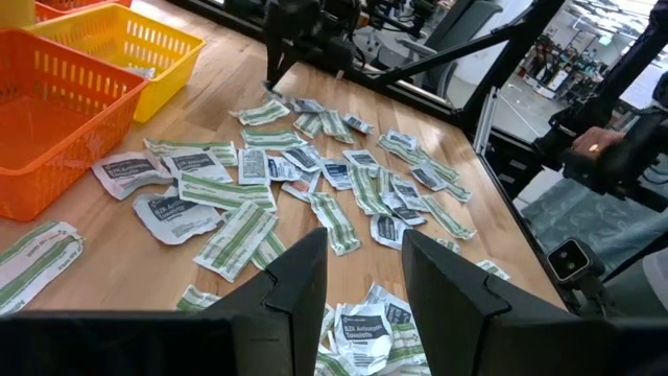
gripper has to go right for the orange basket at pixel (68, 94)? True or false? false
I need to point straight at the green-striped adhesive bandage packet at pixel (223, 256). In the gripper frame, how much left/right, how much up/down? The gripper should go 10.0 centimeters to the left and 8.5 centimeters down.
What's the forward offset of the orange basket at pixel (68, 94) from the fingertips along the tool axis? 22.3 centimeters.
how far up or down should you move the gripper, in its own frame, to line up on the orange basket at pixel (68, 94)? The TCP, moving up or down in the gripper's own frame to center on the orange basket at pixel (68, 94), needs to go 3.4 centimeters up.
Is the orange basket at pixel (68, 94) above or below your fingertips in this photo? The orange basket at pixel (68, 94) appears above the fingertips in the photo.
